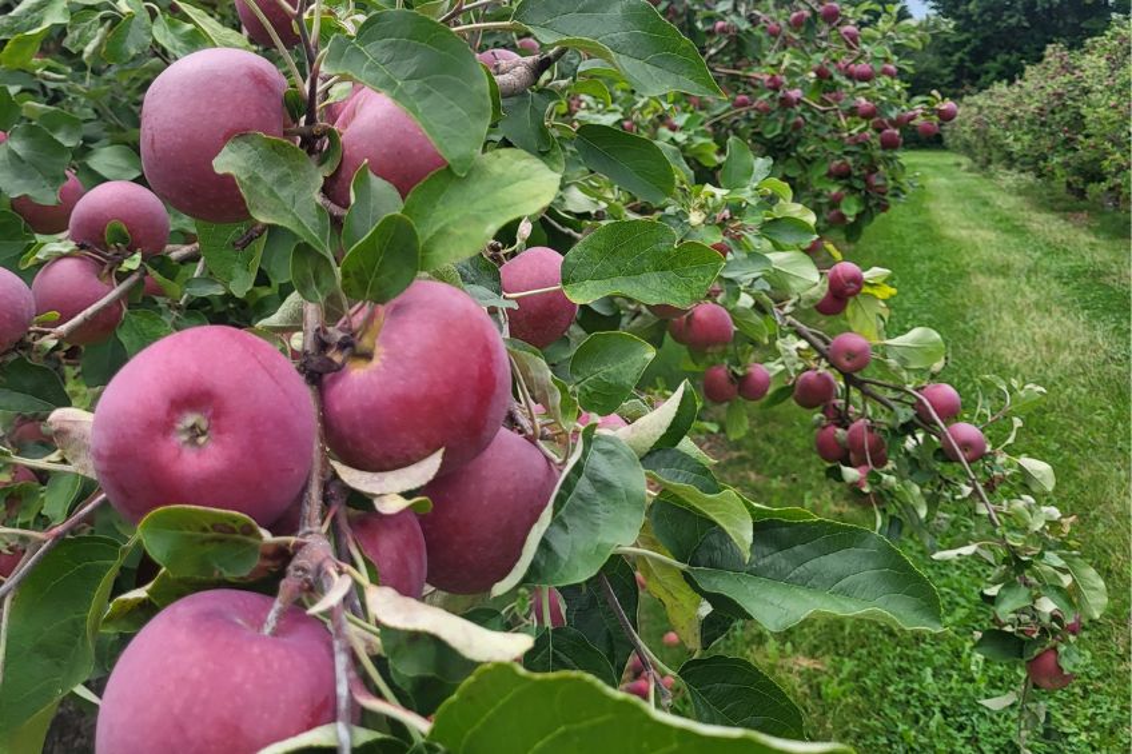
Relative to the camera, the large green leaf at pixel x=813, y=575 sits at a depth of 41.6 cm.
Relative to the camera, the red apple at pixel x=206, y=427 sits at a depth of 32.8 cm.
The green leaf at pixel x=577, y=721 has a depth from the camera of 26.0 cm.
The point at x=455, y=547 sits 38.1 cm from the camera.
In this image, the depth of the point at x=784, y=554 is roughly 42.5 cm.
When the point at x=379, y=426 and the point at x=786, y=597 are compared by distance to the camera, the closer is the point at x=379, y=426.
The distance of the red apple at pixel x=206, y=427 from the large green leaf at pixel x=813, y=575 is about 22.5 cm.
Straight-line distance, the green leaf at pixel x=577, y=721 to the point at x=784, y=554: 18.4 cm.
